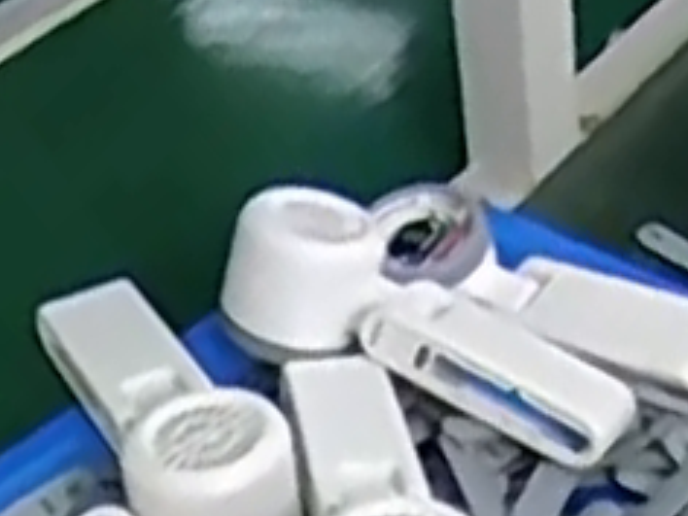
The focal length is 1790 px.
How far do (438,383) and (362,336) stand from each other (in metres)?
0.035

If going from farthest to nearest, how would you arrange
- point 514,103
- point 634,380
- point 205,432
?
point 514,103 > point 634,380 > point 205,432

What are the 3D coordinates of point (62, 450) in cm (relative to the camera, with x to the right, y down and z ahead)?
(-10.7, 7.3, 68.5)

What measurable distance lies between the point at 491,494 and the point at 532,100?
24.6 centimetres

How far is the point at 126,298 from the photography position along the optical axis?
2.351 feet

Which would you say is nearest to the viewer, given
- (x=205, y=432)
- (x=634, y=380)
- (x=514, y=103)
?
(x=205, y=432)

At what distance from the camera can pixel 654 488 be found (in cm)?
66.7

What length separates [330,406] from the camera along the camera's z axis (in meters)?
0.652

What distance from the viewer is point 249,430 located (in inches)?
24.10

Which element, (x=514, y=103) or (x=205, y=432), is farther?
(x=514, y=103)

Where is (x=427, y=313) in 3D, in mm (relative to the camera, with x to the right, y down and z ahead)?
(32, 21, 682)

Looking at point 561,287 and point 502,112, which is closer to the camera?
point 561,287

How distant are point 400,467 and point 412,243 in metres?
0.143

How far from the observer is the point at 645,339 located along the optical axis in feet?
2.290

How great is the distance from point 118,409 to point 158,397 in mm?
15

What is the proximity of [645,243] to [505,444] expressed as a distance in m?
0.183

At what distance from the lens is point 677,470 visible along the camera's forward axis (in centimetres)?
66.5

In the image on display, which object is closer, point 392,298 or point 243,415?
point 243,415

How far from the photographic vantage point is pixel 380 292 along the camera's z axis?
0.698 m

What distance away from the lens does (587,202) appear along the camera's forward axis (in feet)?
2.790

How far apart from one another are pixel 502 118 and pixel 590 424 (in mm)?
235

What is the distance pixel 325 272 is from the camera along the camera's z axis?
2.266 feet

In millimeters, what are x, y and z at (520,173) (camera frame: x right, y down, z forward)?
(85, -41, 857)
